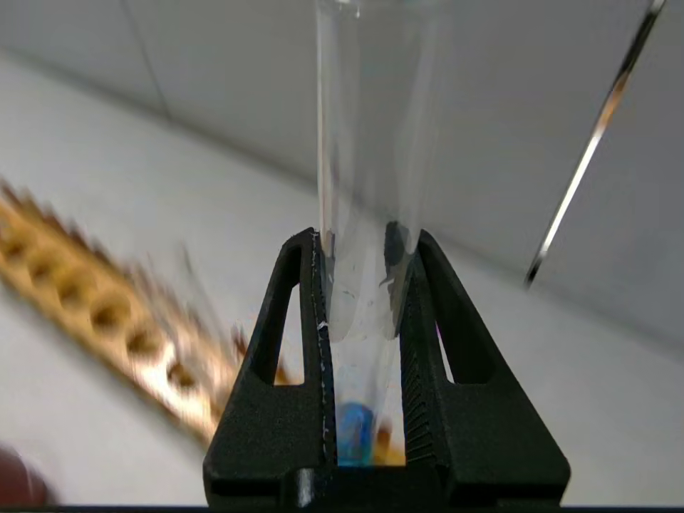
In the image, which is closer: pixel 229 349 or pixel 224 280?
pixel 229 349

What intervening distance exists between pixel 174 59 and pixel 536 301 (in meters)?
0.366

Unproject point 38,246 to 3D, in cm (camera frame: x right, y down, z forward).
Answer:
(-18.7, -0.6, 27.6)

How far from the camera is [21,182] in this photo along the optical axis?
0.453 metres

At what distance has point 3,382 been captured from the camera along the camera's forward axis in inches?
12.34

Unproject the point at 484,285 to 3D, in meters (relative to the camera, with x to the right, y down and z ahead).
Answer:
(0.106, 0.022, 0.351)

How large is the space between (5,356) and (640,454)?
42.6cm

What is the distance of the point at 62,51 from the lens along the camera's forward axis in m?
0.521

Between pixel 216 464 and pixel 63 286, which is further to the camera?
pixel 63 286

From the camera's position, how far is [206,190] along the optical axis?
1.412ft

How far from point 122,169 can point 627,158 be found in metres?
0.427

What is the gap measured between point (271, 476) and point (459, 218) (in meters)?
0.272

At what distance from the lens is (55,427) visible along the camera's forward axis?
0.293 meters

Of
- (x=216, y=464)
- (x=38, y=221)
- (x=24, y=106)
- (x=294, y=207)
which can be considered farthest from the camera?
(x=24, y=106)

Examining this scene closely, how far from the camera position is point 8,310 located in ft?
1.156

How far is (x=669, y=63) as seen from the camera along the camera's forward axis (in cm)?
20.3

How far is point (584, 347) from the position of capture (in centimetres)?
31.8
